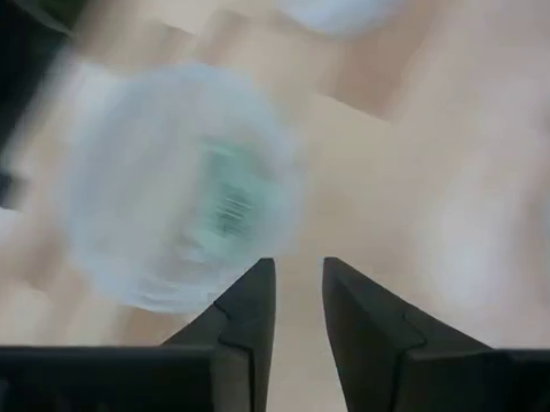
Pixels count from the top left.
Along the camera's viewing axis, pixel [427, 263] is 22 cm out.
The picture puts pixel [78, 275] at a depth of 25 cm.
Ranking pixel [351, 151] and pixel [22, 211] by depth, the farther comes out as pixel [22, 211].
